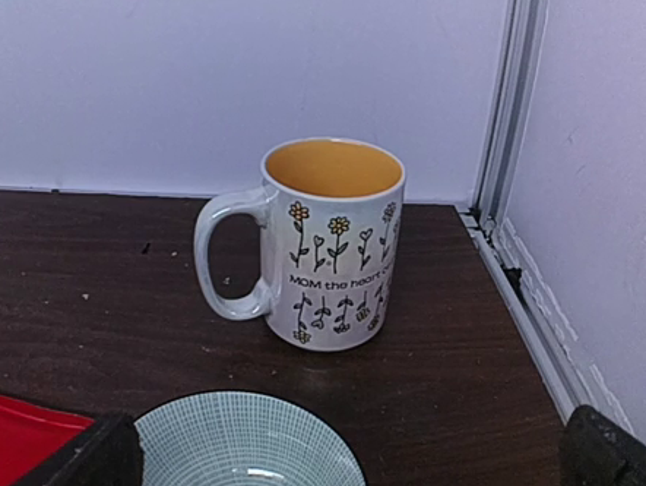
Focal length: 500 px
Operator: In the real world, how wide is the flowered mug seen at (331, 242)? Answer in a sentence.
Robot: The flowered mug seen at (331, 242) is approximately 11.8 cm in width.
Operator: Tell me the distance between the grey-blue bowl seen at (247, 476) and the flowered mug seen at (331, 242). Reply in plain English.
Robot: Straight-line distance, the grey-blue bowl seen at (247, 476) to the flowered mug seen at (331, 242): 13.1 cm.
Operator: Looking at this photo, what's the depth of the flowered mug seen at (331, 242)? Answer in a sentence.
Robot: Along the camera's viewing axis, the flowered mug seen at (331, 242) is 26.9 cm out.
Operator: Quick one: depth of the grey-blue bowl seen at (247, 476)? Answer in a sentence.
Robot: The camera sees the grey-blue bowl seen at (247, 476) at a depth of 20.3 cm.
